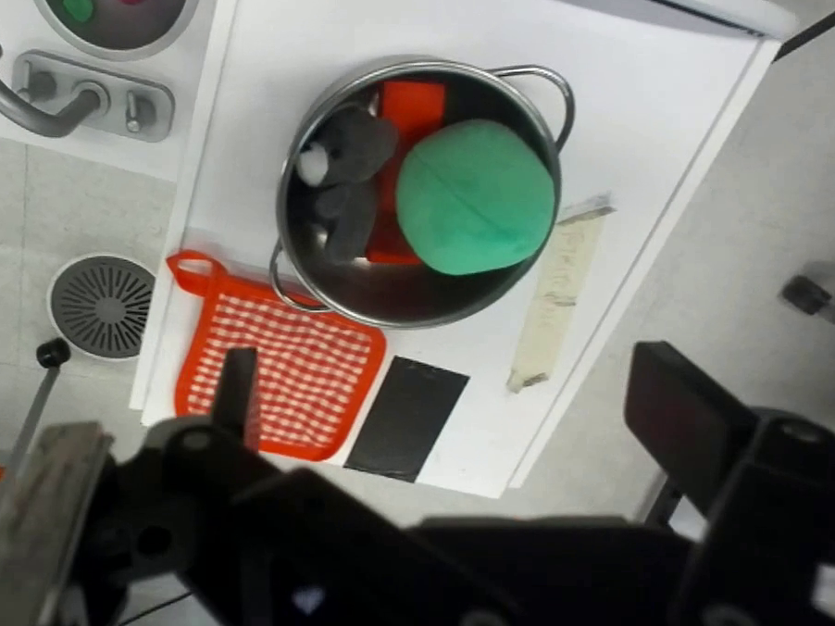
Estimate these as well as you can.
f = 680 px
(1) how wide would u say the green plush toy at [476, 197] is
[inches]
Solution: 2.5 inches.
